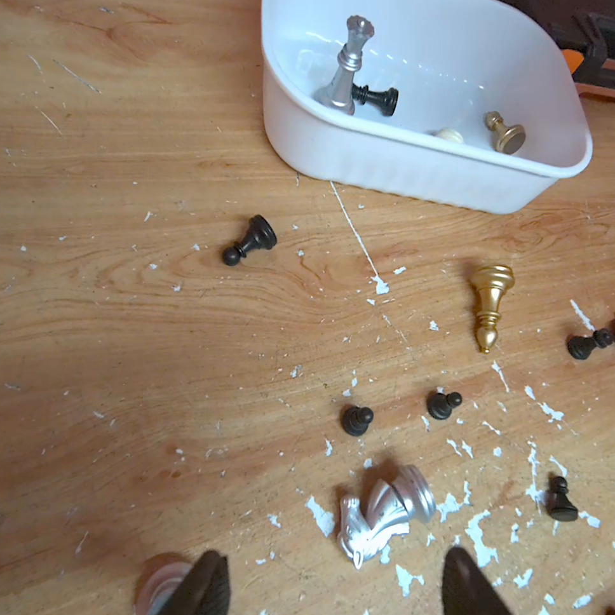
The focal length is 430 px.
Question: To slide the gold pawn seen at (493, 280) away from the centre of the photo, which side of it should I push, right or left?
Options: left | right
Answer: left

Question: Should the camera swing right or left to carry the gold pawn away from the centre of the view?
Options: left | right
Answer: left

